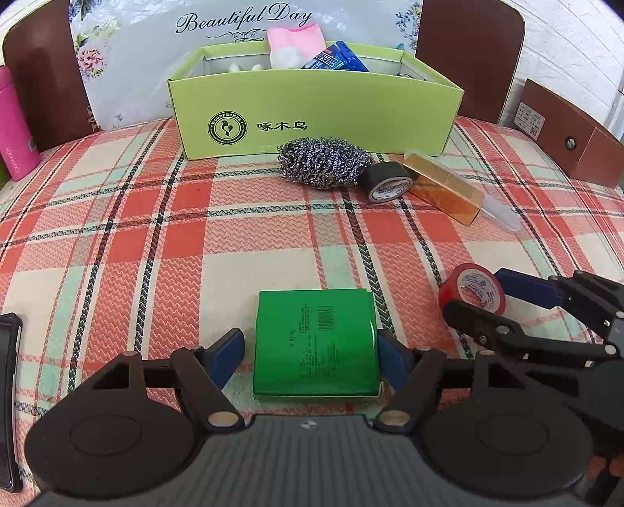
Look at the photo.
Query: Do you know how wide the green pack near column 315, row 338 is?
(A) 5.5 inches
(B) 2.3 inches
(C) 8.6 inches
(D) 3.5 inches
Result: (B) 2.3 inches
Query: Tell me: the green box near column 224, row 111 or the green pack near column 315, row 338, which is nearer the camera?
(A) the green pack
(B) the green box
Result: (A) the green pack
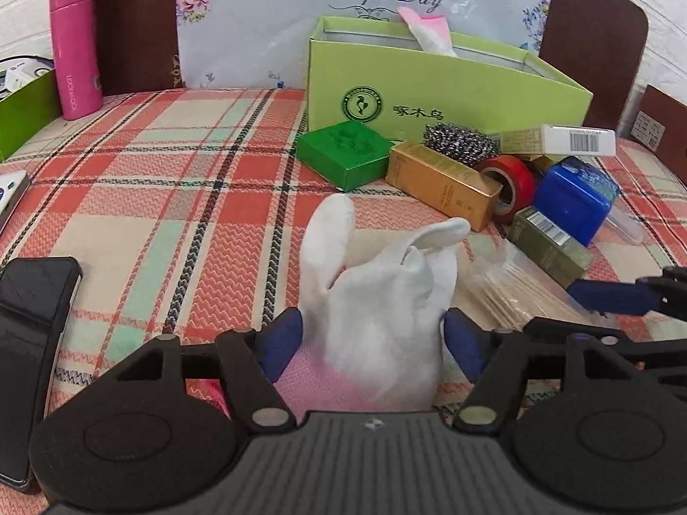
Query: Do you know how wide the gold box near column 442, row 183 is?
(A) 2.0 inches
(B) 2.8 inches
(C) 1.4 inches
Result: (C) 1.4 inches
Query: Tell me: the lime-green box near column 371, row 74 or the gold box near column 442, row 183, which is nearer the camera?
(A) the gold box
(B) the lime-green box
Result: (A) the gold box
